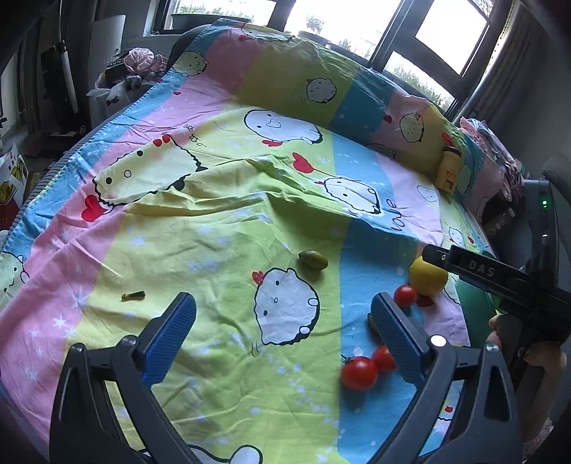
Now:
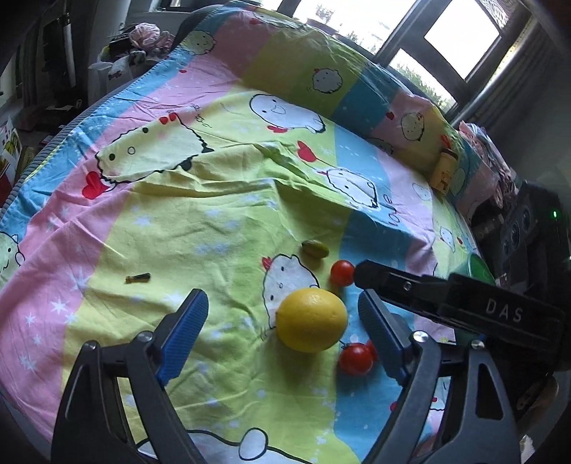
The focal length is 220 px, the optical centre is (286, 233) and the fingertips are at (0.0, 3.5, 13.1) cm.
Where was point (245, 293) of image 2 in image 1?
[234, 309]
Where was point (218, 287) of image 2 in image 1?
[208, 304]
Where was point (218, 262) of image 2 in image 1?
[209, 279]
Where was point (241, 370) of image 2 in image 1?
[229, 387]
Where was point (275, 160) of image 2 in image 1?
[269, 173]
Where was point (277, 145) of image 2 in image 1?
[270, 158]
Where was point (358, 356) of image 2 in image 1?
[361, 370]
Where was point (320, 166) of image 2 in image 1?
[317, 176]
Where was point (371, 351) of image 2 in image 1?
[376, 365]
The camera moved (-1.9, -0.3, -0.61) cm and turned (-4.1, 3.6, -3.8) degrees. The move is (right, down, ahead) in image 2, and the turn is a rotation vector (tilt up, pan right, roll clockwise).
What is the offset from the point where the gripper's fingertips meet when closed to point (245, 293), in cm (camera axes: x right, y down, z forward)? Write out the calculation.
Same point in image 1: (234, 309)
Lens distortion: small
Without the rotation = (234, 309) rotated by (4.1, -3.6, 3.8) degrees = (216, 289)
Shift in x = 216 − 245 = -29 px
Pixels from centre = 216 − 286 = -70 px
Depth = (focal length × move right − pixels from centre × move ahead) ÷ shift = (220 × (-1.9) − (-70) × (-0.61)) ÷ (-29) = (-418 − 42.7) ÷ (-29) = -460.7 ÷ (-29) = 15.9 cm
Right of the camera ≈ -3.1 cm
Down from the camera ≈ 4.5 cm
Offset = (right, down, depth) − fingertips = (-3.1, 4.5, 15.9) − (0.0, 3.5, 13.1) = (-3.1, 1.0, 2.8) cm
Between the fingers? no
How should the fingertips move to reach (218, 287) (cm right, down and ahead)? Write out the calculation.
Same point in image 1: (208, 304)
Lens distortion: too large to triangulate
Depth ≈ 15.2 cm
Right of the camera ≈ -5.0 cm
Down from the camera ≈ 4.0 cm
Offset = (right, down, depth) − fingertips = (-5.0, 4.0, 15.2) − (0.0, 3.5, 13.1) = (-5.0, 0.5, 2.1) cm
Between the fingers? no
